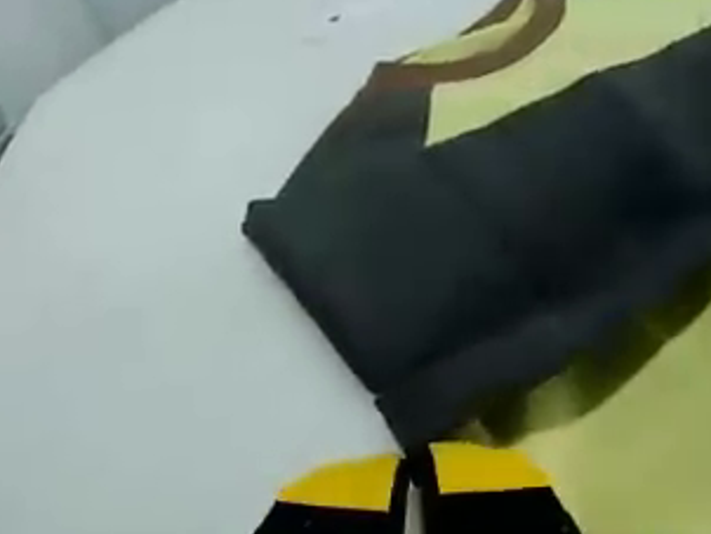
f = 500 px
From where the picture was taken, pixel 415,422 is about thirteen centimetres away.
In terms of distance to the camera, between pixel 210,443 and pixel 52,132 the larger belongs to pixel 52,132.
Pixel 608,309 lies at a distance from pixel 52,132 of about sixty-four centimetres.
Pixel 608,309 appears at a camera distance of thirteen centimetres.
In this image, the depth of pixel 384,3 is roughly thirty-six centimetres.
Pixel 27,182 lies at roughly forty-six centimetres from the camera.
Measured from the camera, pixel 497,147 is eighteen centimetres away.
